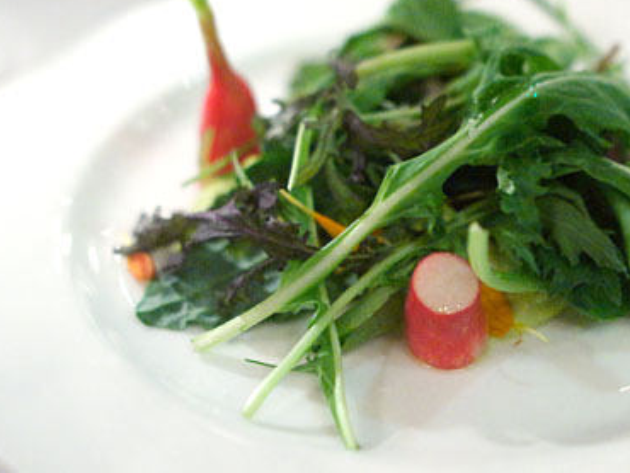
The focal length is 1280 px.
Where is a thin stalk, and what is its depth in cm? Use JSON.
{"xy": [366, 223], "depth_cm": 30.4}
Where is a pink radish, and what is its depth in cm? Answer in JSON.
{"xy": [445, 312], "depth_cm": 30.1}
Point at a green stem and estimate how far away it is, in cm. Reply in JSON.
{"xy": [324, 325], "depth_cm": 30.0}
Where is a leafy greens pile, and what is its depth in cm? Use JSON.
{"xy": [431, 186], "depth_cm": 30.6}
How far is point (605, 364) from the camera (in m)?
0.306
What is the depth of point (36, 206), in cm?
34.9
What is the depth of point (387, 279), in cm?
31.2
